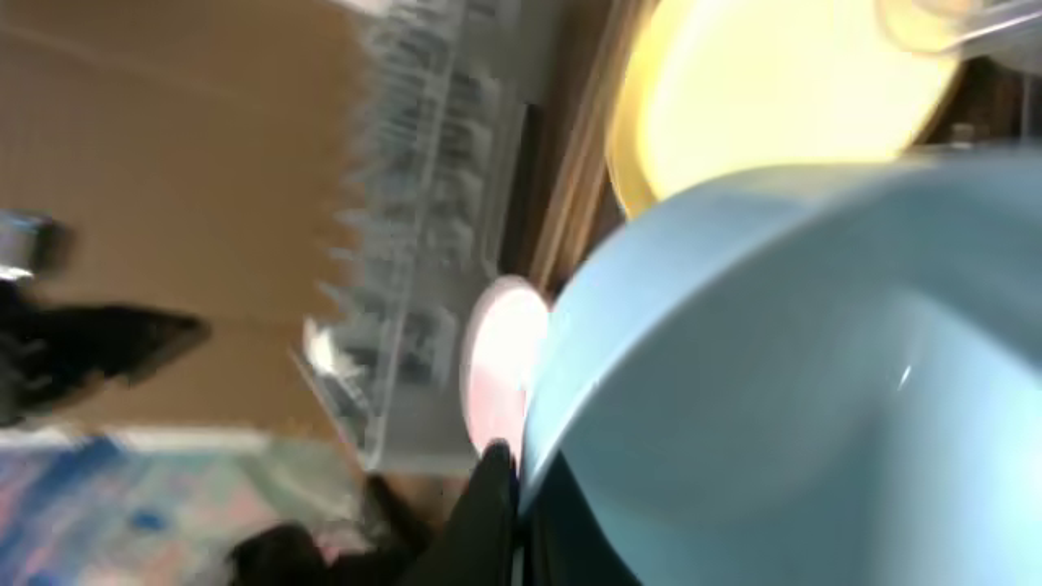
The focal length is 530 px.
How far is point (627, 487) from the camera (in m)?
0.133
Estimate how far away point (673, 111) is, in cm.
30.8
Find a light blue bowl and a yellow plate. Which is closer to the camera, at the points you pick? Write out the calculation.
Light blue bowl: pixel (787, 406), depth: about 13.6 cm
Yellow plate: pixel (772, 82), depth: about 25.3 cm
Depths: 13.6 < 25.3
Answer: light blue bowl
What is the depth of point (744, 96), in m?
0.266
